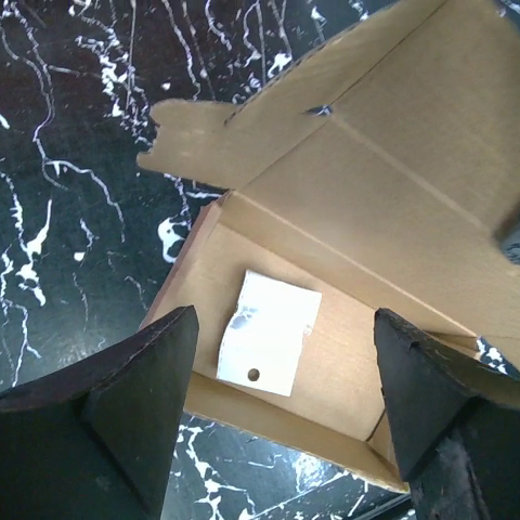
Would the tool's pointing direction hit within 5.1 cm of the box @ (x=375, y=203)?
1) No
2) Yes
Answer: 2
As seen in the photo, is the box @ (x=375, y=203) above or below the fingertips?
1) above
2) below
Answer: 1
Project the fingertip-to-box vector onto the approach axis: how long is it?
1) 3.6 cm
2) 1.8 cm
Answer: 1
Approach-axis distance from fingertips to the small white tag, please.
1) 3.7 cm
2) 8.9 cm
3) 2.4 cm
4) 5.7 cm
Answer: 4
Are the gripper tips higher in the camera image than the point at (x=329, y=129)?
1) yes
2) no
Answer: 2
